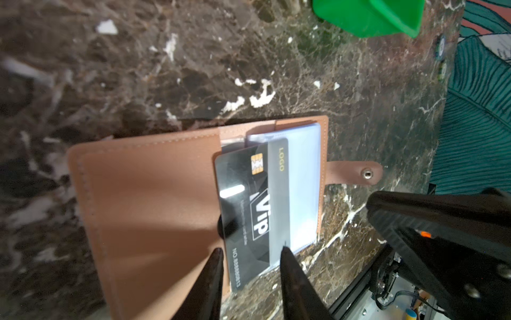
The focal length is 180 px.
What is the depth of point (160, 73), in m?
0.081
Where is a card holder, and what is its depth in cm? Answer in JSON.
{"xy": [144, 182], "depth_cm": 7.7}
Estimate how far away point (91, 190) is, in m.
0.068
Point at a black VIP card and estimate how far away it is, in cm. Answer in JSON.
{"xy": [256, 227], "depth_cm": 11.5}
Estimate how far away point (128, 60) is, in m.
0.074
